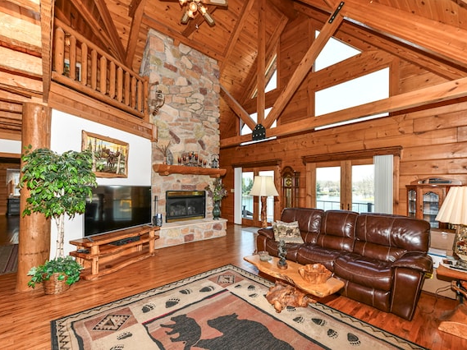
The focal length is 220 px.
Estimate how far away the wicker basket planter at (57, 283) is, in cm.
286.1
